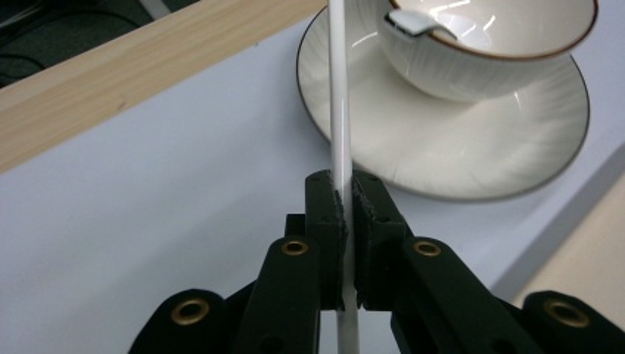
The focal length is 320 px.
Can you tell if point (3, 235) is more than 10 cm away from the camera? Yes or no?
Yes
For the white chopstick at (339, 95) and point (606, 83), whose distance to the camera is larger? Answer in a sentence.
Of the pair the white chopstick at (339, 95) and point (606, 83), the one farther out is point (606, 83).
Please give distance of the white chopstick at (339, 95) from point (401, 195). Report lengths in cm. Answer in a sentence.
The white chopstick at (339, 95) and point (401, 195) sit about 11.7 cm from each other.
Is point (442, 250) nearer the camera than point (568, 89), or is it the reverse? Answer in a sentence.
Between point (568, 89) and point (442, 250), the nearer to the camera turns out to be point (442, 250).
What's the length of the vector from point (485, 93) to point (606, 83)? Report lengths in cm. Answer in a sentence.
Measured in 3D, the distance from point (485, 93) to point (606, 83) is 15.2 cm.
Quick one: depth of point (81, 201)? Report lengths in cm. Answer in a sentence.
Relative to the camera, point (81, 201) sits at a depth of 19.6 cm.
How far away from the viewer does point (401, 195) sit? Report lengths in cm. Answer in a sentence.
Point (401, 195) is at a depth of 20.2 cm.
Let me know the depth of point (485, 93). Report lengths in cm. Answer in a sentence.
The distance between the lens and point (485, 93) is 17.5 cm.
